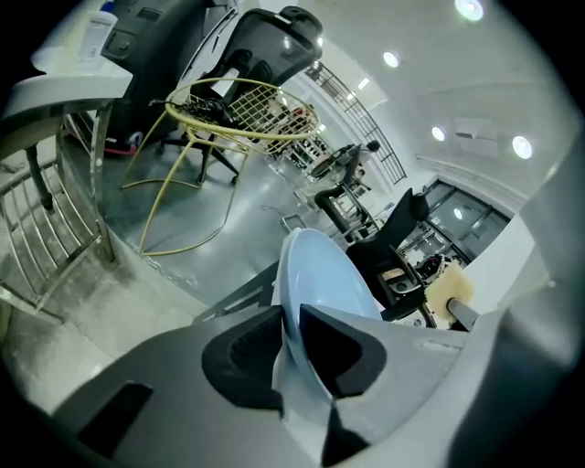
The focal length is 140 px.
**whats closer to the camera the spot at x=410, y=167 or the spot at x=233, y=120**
The spot at x=233, y=120 is nearer.

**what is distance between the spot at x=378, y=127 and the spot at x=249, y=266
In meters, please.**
The distance is about 6.336 metres.

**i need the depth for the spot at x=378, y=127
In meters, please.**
Roughly 3.863 metres from the viewpoint.

